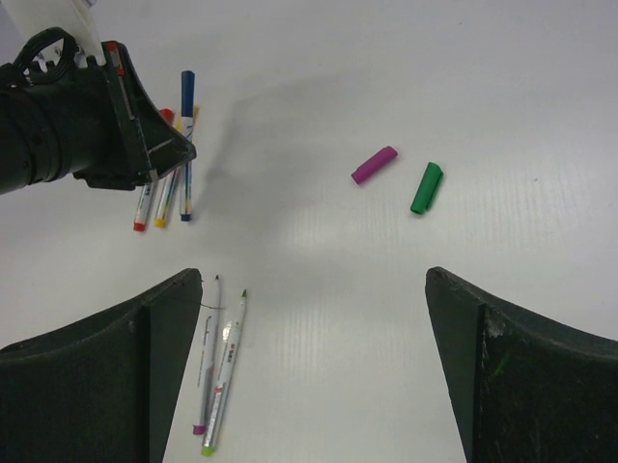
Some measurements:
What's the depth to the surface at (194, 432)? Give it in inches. 12.1in
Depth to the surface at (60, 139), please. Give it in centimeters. 22.6cm
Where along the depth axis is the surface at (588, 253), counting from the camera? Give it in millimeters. 256mm
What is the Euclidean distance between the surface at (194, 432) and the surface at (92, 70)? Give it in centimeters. 27.9cm
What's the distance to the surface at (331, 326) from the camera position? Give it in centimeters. 30.1cm
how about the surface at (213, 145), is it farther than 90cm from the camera Nope
